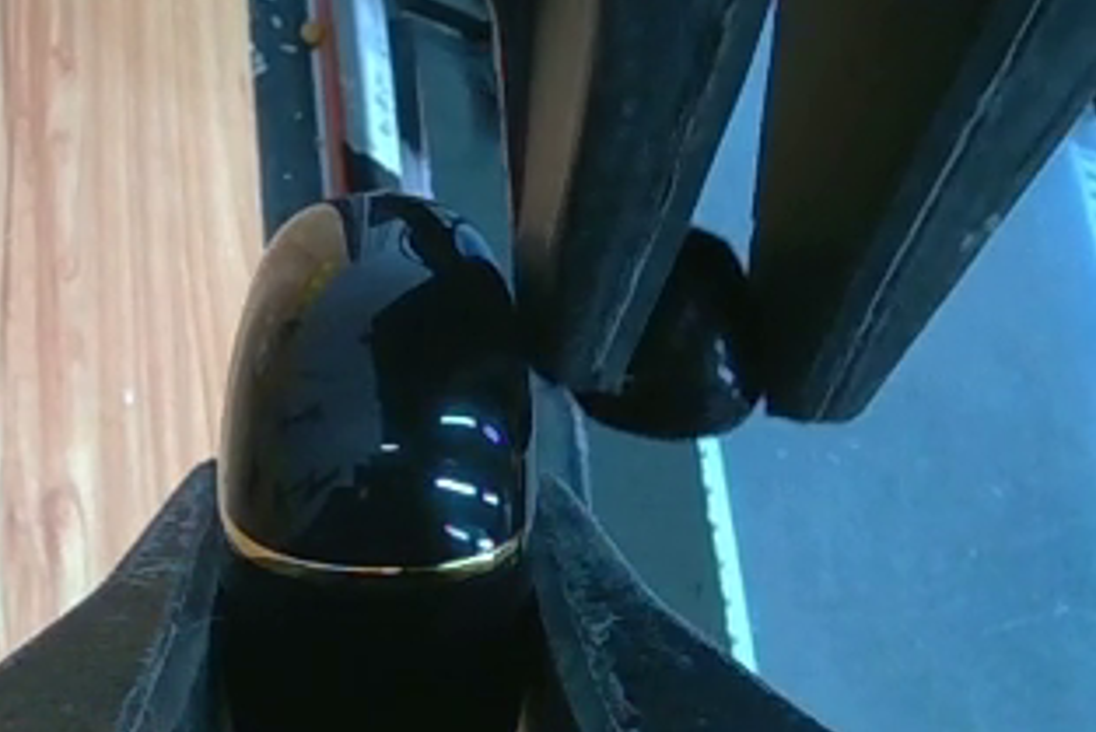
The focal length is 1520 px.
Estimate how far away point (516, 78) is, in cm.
12.1
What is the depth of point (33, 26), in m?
0.335
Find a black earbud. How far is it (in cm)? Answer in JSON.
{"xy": [383, 373], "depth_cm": 10.6}
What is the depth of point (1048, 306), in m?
0.660
